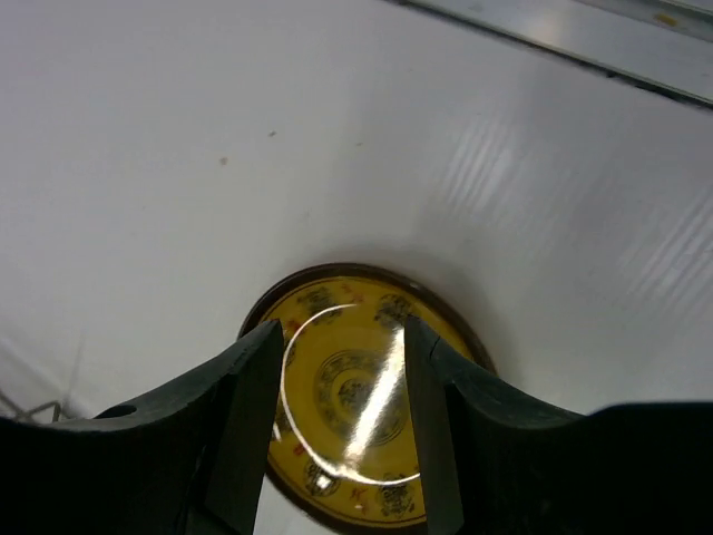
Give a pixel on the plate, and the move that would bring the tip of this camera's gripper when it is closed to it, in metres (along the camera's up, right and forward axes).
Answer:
(354, 401), offset (-0.050, 0.003, 0.083)

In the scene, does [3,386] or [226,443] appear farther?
[3,386]

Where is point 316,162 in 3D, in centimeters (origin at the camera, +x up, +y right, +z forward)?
(5.6, -2.2, 22.7)

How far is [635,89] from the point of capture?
0.17 meters

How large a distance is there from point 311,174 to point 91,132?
0.16m

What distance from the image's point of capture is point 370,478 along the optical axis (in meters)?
0.23

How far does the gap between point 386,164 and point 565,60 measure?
88mm

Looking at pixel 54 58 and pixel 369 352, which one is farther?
pixel 54 58

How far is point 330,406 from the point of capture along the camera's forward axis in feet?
0.78

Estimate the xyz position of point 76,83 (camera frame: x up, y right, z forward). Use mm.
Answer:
(119, -180, 277)

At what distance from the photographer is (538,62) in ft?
0.61

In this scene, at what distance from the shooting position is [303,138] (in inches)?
8.96

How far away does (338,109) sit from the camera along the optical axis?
219 millimetres

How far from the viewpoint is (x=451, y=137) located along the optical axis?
0.662 feet

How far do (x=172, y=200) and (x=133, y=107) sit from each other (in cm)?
6.2

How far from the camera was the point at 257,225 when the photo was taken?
244mm

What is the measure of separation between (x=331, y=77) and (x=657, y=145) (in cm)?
14.8

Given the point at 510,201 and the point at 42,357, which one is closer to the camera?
the point at 510,201
